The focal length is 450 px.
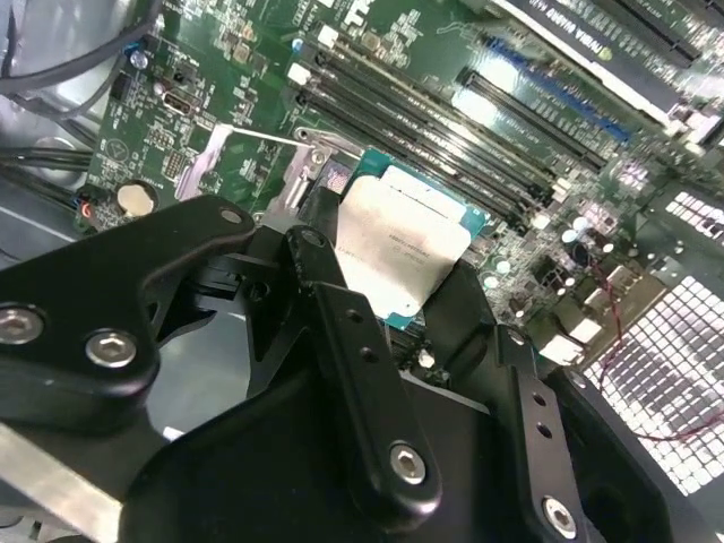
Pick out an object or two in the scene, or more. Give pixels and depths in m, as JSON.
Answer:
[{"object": "cpu", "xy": [396, 242], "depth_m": 0.145}]

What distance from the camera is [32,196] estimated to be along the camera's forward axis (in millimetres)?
272

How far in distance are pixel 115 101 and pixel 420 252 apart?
19.0 centimetres

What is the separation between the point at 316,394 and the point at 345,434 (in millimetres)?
12

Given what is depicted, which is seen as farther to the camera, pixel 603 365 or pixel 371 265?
pixel 603 365

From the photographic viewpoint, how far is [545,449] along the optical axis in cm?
8.2

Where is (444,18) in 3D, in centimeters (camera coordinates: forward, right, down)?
(21.3, 4.0, -12.0)

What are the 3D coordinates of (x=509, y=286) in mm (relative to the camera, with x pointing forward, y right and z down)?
(287, 96, 12)

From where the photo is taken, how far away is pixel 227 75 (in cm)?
22.6

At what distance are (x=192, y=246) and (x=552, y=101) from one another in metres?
0.210

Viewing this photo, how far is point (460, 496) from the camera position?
0.236ft

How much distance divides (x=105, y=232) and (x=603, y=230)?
266mm

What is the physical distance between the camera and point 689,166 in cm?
19.3

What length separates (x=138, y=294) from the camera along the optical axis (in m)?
0.074

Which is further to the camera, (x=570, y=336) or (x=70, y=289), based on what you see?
(x=570, y=336)

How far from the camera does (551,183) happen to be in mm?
236

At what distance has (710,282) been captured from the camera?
0.223 meters

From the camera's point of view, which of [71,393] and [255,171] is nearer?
[71,393]
